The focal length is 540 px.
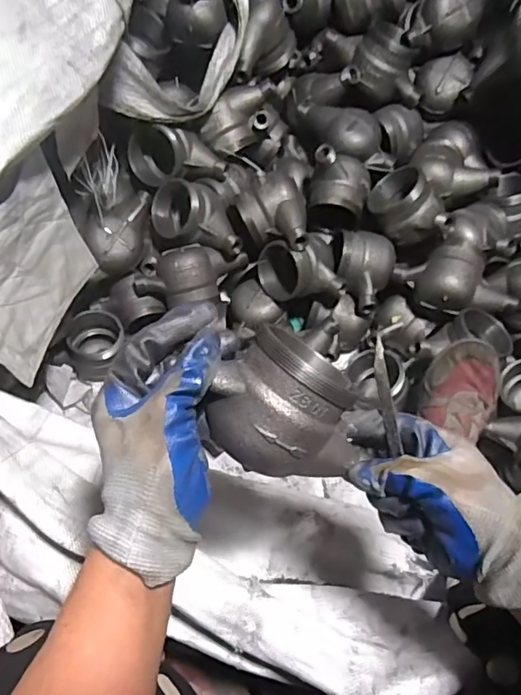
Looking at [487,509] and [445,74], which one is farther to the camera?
[445,74]

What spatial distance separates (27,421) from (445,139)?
0.688 m

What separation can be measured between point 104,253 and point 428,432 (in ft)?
1.682

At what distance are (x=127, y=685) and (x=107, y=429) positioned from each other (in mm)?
138

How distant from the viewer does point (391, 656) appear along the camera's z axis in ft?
1.525

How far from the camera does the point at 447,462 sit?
0.342 m

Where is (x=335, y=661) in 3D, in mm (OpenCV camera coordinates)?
(65, 271, 439)

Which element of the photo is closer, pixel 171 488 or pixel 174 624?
pixel 171 488

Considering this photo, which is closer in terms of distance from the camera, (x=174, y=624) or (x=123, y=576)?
(x=123, y=576)

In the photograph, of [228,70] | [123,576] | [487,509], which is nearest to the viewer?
[123,576]

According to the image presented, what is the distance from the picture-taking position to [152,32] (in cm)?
80.8

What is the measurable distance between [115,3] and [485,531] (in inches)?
21.33

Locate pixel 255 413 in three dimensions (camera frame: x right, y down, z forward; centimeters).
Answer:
(-0.3, 4.1, 32.4)

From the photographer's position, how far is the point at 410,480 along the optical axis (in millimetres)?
341

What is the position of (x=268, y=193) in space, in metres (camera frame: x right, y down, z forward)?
(0.009, -0.191, 0.724)

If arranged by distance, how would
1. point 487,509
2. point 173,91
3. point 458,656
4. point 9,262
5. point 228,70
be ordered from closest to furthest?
point 487,509
point 458,656
point 9,262
point 228,70
point 173,91

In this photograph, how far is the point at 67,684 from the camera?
0.252 metres

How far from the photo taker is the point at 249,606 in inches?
17.63

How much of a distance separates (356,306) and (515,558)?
483 mm

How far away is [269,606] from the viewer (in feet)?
1.486

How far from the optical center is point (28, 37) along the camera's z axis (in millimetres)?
500

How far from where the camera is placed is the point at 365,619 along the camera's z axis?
48.8 centimetres

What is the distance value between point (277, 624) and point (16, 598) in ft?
0.864
